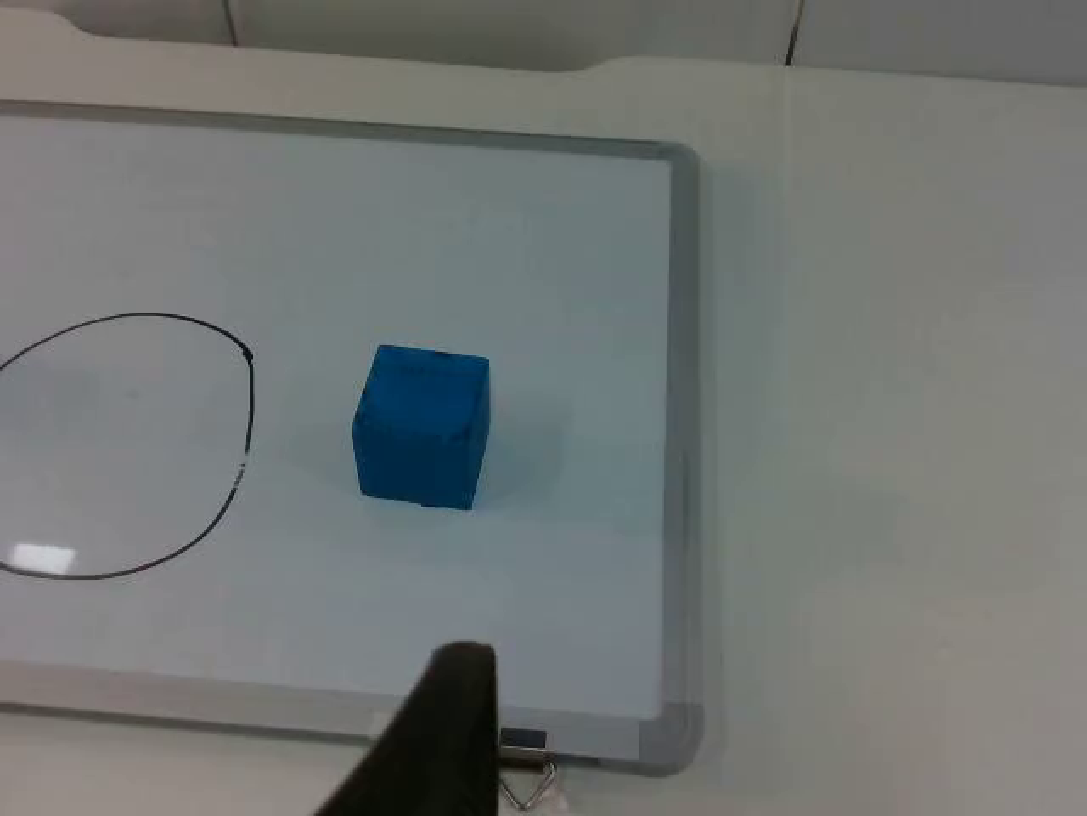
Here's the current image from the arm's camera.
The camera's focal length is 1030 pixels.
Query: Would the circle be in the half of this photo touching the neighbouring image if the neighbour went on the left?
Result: yes
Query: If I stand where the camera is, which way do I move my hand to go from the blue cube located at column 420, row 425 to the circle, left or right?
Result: left
